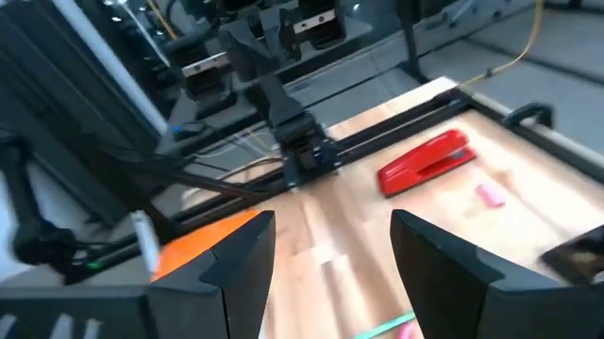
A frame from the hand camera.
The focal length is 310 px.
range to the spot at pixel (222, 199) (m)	0.71
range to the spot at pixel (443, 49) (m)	2.84
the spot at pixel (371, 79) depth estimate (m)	2.94
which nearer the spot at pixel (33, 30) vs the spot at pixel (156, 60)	spot at pixel (33, 30)
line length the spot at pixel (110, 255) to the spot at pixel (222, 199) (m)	0.30
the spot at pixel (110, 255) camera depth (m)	0.71
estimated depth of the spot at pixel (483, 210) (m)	0.45
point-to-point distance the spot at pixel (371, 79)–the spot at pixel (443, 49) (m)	0.71
